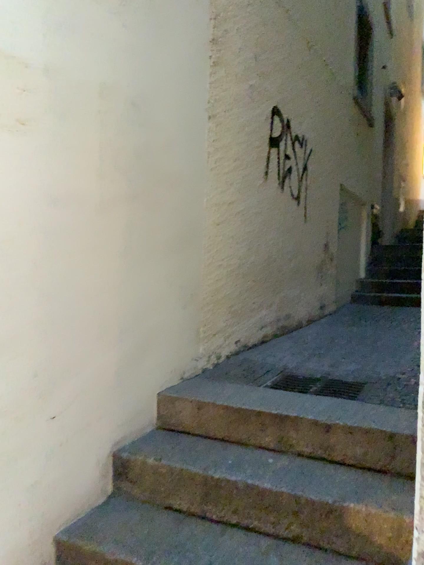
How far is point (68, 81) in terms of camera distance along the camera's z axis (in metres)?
1.77

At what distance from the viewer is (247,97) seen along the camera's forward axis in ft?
10.5

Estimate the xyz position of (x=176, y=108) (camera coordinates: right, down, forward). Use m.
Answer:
(-0.18, -0.88, 2.46)

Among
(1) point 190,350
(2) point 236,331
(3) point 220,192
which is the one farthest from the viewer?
(2) point 236,331

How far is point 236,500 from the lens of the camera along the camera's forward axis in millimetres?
1756

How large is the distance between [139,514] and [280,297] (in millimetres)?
2346

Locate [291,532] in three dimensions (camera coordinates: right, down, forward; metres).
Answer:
(0.28, 0.90, 1.66)

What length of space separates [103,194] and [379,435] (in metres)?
1.48

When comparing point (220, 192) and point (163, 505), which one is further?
point (220, 192)

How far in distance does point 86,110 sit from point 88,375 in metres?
1.07

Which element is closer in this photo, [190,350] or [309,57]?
[190,350]

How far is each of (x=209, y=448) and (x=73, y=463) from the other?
595 mm

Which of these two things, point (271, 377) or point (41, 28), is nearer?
point (41, 28)

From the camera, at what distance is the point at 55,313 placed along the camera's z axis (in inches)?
69.1

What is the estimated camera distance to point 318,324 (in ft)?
15.4

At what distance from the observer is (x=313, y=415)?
204 centimetres

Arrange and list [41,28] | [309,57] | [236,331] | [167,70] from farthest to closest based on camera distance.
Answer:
[309,57]
[236,331]
[167,70]
[41,28]

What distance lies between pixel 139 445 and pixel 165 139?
1.49 meters

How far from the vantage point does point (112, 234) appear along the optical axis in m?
2.04

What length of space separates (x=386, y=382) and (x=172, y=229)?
1.45 m

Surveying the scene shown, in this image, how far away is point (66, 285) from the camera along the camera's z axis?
5.92 ft

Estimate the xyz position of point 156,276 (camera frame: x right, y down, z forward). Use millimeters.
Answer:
(-273, -2, 2359)

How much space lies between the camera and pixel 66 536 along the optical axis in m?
1.75
